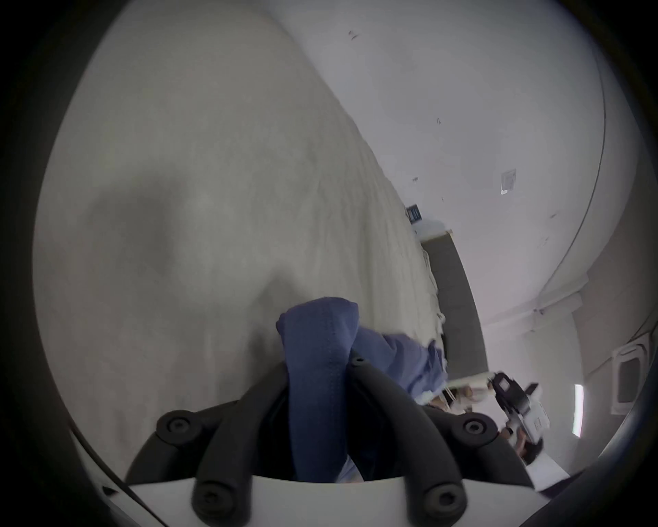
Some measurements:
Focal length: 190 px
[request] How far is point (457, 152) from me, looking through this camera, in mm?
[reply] 965 mm
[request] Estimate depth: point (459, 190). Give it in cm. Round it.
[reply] 121 cm
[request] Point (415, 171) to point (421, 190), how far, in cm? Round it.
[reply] 17 cm
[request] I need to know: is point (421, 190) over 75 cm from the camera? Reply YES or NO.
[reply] YES
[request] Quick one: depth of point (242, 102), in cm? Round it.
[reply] 13 cm
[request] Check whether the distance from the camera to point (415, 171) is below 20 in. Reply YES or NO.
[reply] NO
